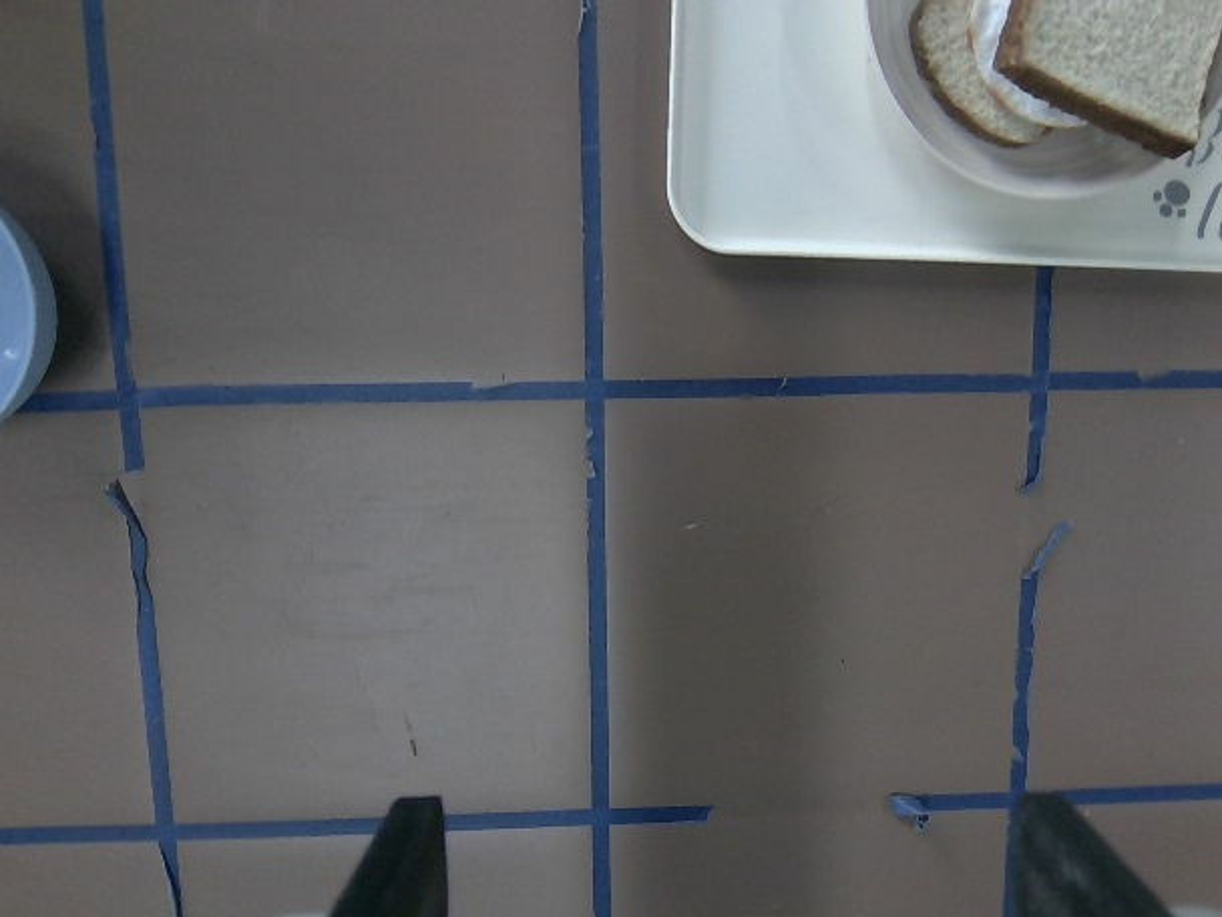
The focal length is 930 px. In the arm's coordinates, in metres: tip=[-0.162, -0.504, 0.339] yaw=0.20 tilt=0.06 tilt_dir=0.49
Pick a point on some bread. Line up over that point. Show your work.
Bread: at (1116, 51)
Spot straight below the gripper: (639, 533)
Offset right in the picture ≈ 0.224 m
Offset up in the picture ≈ 0.227 m
Picture right, in the arm's axes = (cos(yaw), sin(yaw)) = (cos(0.20), sin(0.20)) = (0.980, 0.199)
Picture up, in the arm's axes = (-sin(yaw), cos(yaw)) = (-0.199, 0.980)
Move = offset right × picture right + offset up × picture up = 0.224 × (0.980, 0.199) + 0.227 × (-0.199, 0.980) = (0.174, 0.267) m
New position = tip + move = (-0.162, -0.504) + (0.174, 0.267) = (0.012, -0.237) m
Length of the move = √(0.174² + 0.267²) = 0.319 m
Lined up before moving (within 0.02 m)? 0.319 ≥ 0.02, so no
